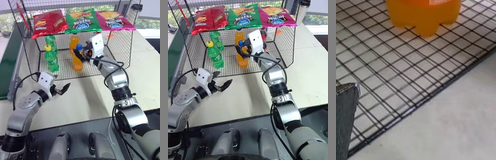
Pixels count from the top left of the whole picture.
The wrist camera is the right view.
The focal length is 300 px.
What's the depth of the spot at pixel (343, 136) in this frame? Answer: 90mm.
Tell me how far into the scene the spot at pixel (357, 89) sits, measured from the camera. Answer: 105mm.
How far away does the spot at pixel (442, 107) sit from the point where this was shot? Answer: 194mm.
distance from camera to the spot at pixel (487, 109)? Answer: 191mm.
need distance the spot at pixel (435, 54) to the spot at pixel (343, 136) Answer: 149mm.
